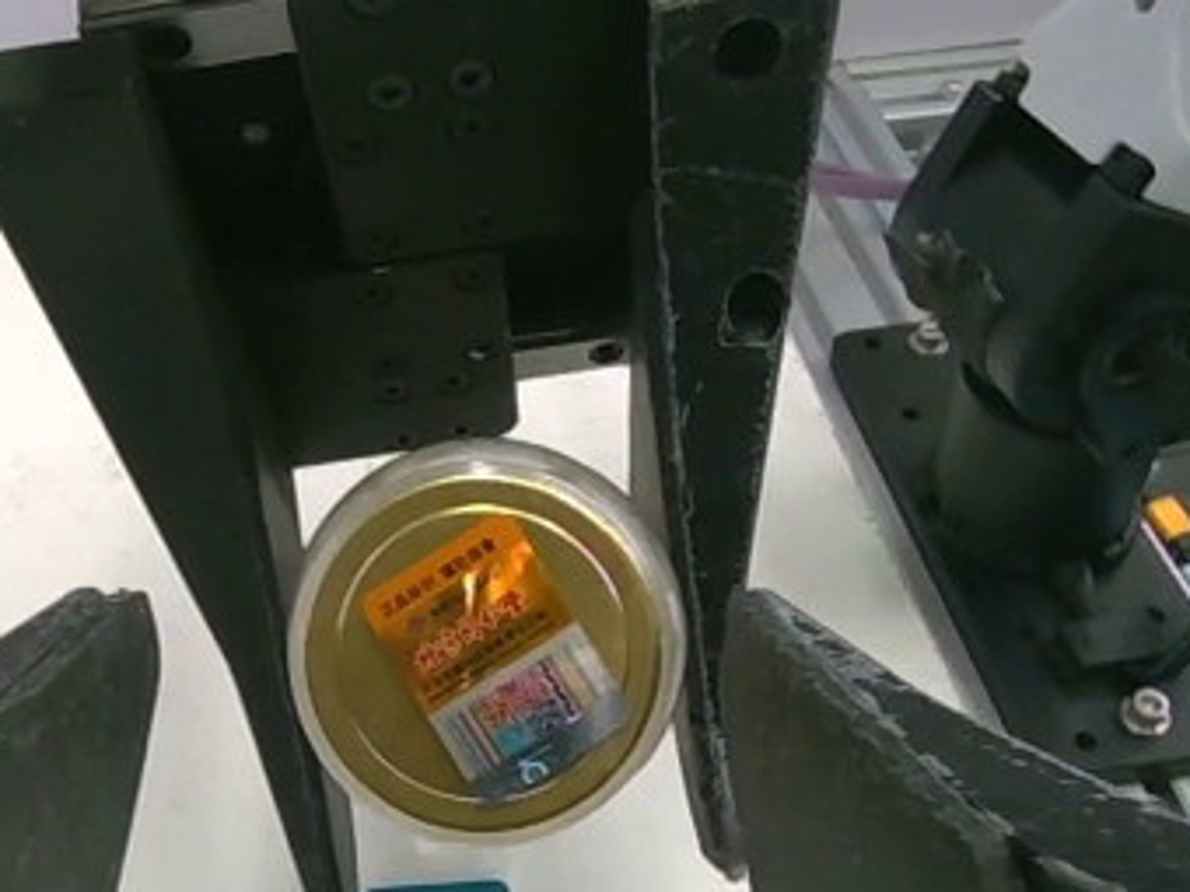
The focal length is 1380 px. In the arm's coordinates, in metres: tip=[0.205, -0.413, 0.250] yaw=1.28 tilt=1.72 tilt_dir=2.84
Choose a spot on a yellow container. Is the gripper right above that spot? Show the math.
Yellow container: pixel (484, 634)
Going straight down, the gripper lands at: (429, 624)
Gap right in the picture ≈ 0.006 m
Gap up in the picture ≈ -0.007 m
Picture right, in the arm's axes = (cos(yaw), sin(yaw)) = (cos(1.28), sin(1.28)) = (0.287, 0.958)
Picture up, in the arm's axes = (-sin(yaw), cos(yaw)) = (-0.958, 0.287)
Move = gap right × picture right + gap up × picture up = 0.006 × (0.287, 0.958) + (-0.007) × (-0.958, 0.287) = (0.008, 0.004) m
New position = tip + move = (0.205, -0.413) + (0.008, 0.004) = (0.213, -0.409) m
Length of the move = √(0.008² + 0.004²) = 0.009 m
Lined up (within 0.02 m)? 0.009 < 0.02, so yes
